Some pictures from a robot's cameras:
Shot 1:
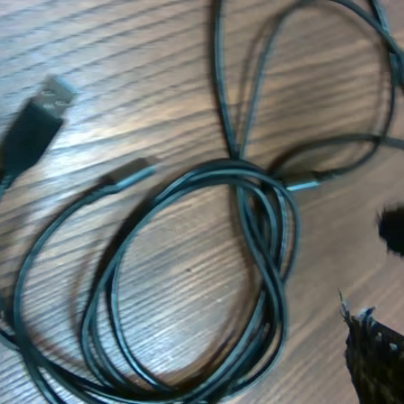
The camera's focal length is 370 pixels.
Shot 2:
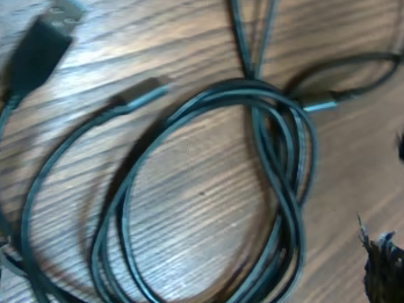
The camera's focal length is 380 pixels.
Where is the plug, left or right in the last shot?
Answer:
Left.
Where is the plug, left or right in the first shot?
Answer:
Left.
